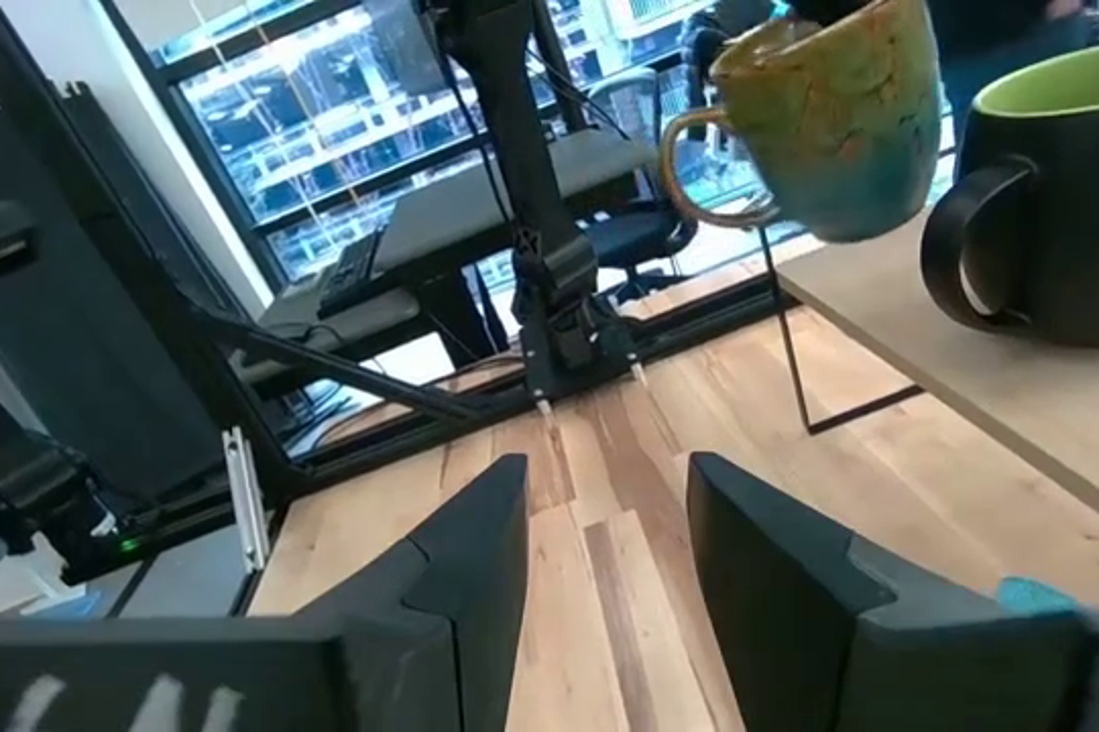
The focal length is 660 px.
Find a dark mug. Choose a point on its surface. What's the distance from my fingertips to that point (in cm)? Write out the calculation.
Where the fingertips would meet: pixel (618, 477), depth ~ 10.9 cm
Dark mug: pixel (1059, 224), depth ~ 24.8 cm
Forward = object depth - fingertip depth = 24.8 - 10.9 = 13.9 cm
Right of the fingertips ~ 18.2 cm
Down from the fingertips ~ -7.2 cm
Total distance = sqrt(forward**2 + right**2 + down**2) = sqrt(13.9**2 + 18.2**2 + (-7.2)**2) = 24.0 cm
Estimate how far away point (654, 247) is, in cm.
274.8
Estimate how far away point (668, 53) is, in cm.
340.3
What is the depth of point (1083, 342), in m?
0.28
